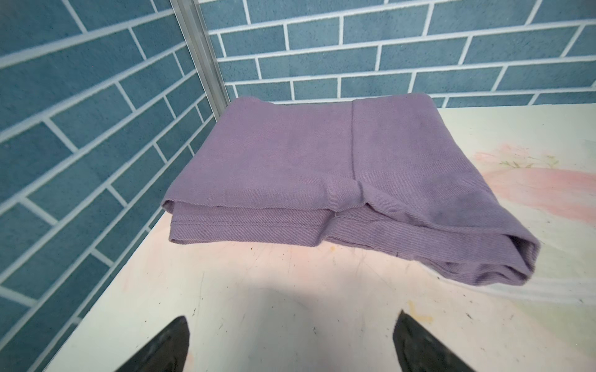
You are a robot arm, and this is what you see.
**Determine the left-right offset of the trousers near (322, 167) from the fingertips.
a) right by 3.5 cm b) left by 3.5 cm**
a)

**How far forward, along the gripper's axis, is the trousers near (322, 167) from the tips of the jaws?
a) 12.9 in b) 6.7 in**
b)

